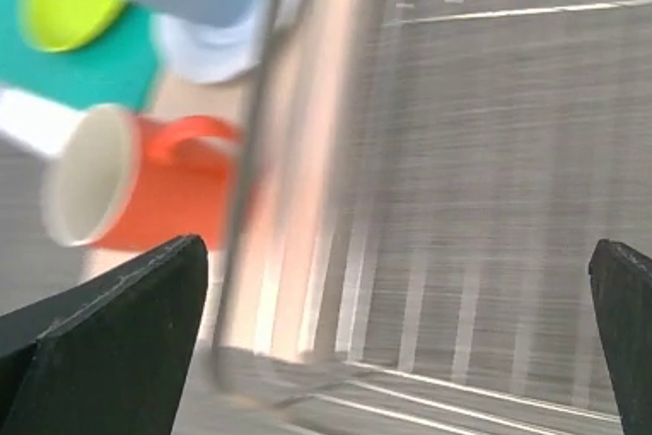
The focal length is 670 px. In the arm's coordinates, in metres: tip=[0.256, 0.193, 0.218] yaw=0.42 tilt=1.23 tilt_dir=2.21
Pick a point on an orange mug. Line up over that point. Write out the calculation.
Orange mug: at (133, 183)
Spot straight below the gripper: (623, 323)
Error right in the image ≈ -0.216 m
Error up in the image ≈ 0.072 m
Image right, in the arm's axes = (cos(yaw), sin(yaw)) = (cos(0.42), sin(0.42)) = (0.913, 0.408)
Image up, in the arm's axes = (-sin(yaw), cos(yaw)) = (-0.408, 0.913)
Move = error right * image right + error up * image up = -0.216 * (0.913, 0.408) + 0.072 * (-0.408, 0.913) = (-0.227, -0.022) m
Target = tip + move = (0.256, 0.193) + (-0.227, -0.022) = (0.029, 0.171) m
Distance to move = sqrt((-0.227)^2 + (-0.022)^2) = 0.228 m
Lined up before the move (within 0.02 m)? 0.228 >= 0.02, so no
